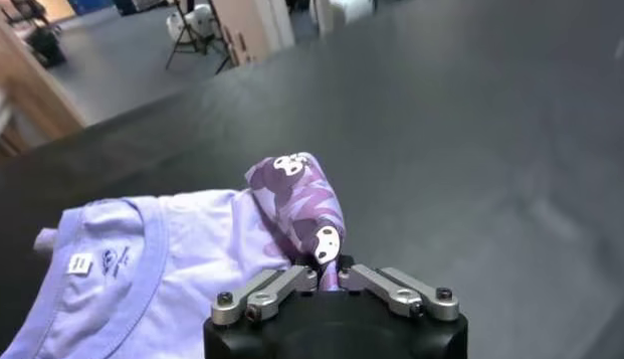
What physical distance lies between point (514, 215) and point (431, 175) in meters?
0.077

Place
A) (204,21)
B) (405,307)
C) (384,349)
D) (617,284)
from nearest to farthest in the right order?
(384,349) → (405,307) → (617,284) → (204,21)

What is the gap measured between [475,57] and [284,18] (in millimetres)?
931

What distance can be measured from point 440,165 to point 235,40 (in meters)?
1.470

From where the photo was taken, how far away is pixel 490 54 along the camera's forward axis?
1.620 feet

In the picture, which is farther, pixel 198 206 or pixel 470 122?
pixel 470 122

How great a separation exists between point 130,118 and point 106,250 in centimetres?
31.1

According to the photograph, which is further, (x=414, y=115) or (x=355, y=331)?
(x=414, y=115)

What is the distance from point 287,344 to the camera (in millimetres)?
132

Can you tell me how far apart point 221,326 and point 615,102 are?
46.3 cm

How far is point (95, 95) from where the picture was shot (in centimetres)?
279.3

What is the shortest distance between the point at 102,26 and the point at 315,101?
17.378ft

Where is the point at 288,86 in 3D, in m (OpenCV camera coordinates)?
(-0.035, -0.138, 0.496)

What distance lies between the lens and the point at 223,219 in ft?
0.892

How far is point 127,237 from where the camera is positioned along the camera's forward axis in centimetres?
24.6

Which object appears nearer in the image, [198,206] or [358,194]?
[198,206]

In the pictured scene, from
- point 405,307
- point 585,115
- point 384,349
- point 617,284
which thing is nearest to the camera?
point 384,349

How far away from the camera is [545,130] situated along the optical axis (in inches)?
13.60

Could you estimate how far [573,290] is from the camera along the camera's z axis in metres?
0.220

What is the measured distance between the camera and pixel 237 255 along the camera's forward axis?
0.254 m

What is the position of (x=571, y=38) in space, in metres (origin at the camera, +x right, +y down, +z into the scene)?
(0.393, -0.213, 0.498)

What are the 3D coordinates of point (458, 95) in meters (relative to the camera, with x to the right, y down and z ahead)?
(0.187, -0.107, 0.420)

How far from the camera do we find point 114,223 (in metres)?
0.246
